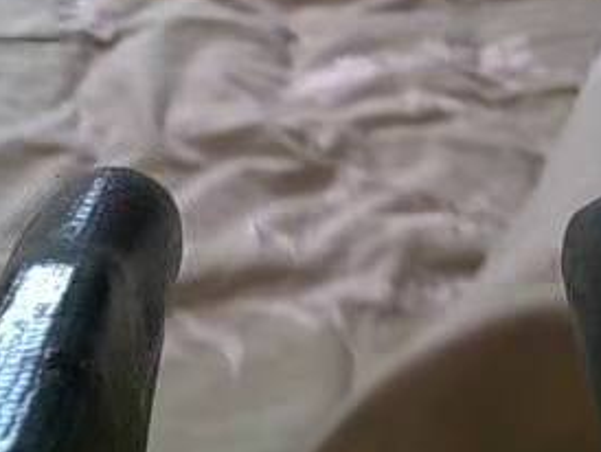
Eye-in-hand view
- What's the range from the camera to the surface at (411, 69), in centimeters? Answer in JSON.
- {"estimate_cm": 61.4}
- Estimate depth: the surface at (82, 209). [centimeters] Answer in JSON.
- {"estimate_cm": 8.9}
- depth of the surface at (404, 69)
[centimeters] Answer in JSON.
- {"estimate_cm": 61.4}
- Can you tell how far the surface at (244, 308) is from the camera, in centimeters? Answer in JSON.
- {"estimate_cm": 43.4}
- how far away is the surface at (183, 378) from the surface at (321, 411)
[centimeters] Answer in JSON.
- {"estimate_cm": 6.4}
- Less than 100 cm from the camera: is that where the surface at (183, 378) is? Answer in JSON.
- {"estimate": true}
